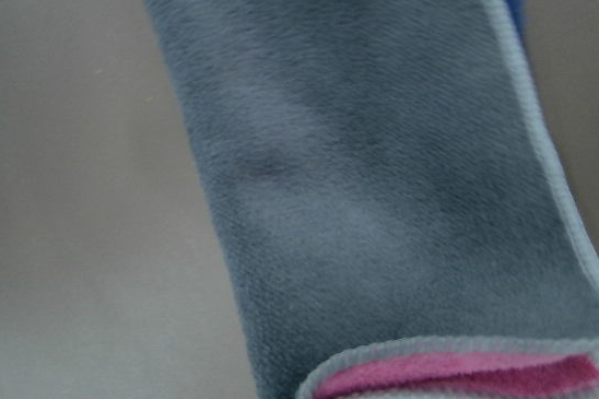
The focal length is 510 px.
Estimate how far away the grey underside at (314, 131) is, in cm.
19.9
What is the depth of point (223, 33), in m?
0.214
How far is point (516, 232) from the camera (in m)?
0.193
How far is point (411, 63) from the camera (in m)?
0.194
